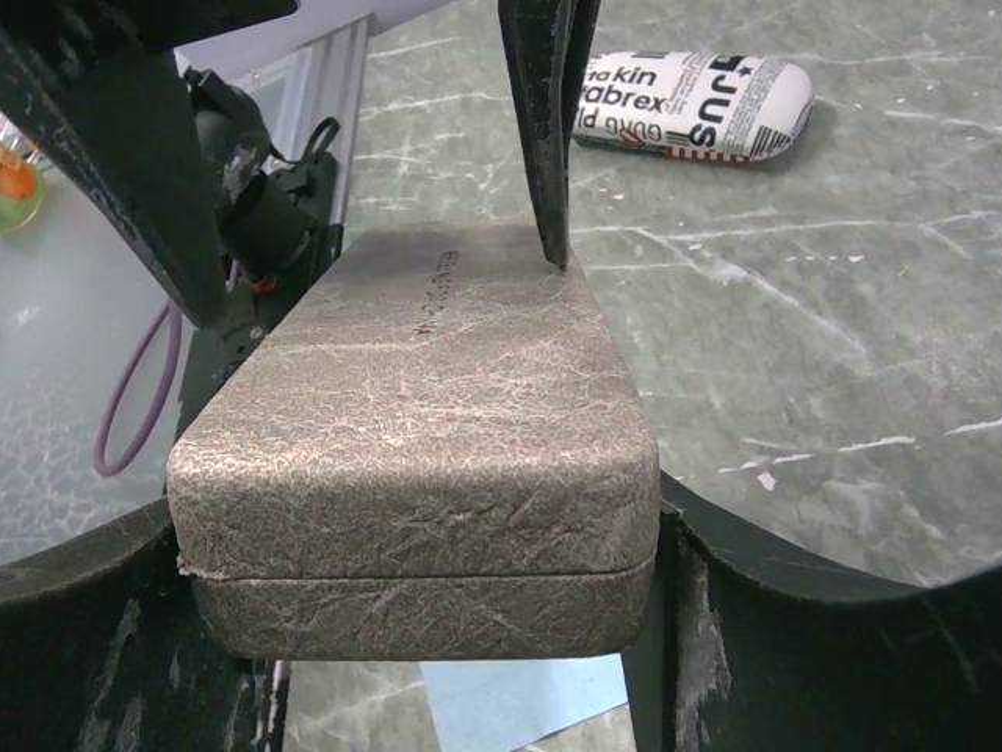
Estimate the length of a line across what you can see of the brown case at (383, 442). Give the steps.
True size ≈ 6.2 cm
Edges: (179, 442), (655, 442)
Apparent size = 655 − 179 = 476 px
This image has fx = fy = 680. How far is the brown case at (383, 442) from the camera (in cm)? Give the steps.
Depth = focal length × true size ÷ apparent size = 680 × 6.2 ÷ 476 = 8.9 cm
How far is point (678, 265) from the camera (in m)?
0.389
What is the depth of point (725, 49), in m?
0.458
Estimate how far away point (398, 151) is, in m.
0.554
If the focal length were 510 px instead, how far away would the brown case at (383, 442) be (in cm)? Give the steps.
Depth = focal length × true size ÷ apparent size = 510 × 6.2 ÷ 476 = 6.6 cm
